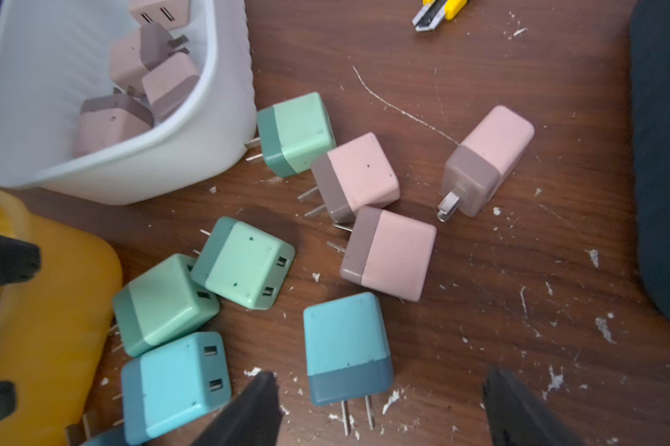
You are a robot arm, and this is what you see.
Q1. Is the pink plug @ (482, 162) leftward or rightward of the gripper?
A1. right

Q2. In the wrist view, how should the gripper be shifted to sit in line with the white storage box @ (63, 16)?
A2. 272 mm to the left / 124 mm up

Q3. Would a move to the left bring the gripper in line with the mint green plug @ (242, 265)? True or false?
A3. true

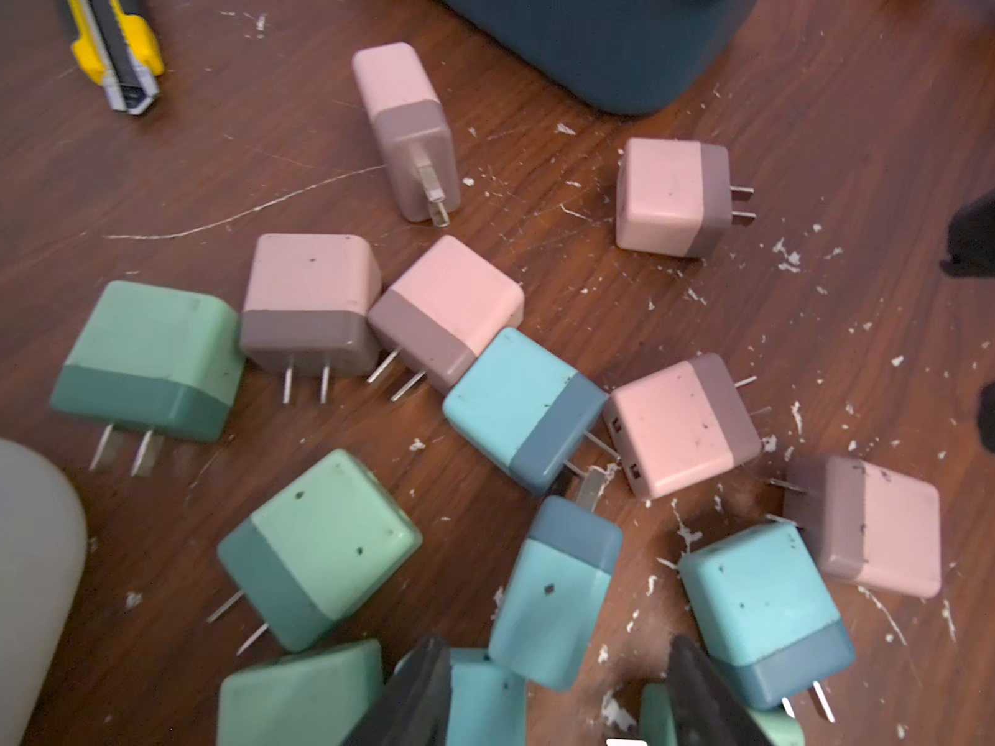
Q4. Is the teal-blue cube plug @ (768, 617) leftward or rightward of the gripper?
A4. right

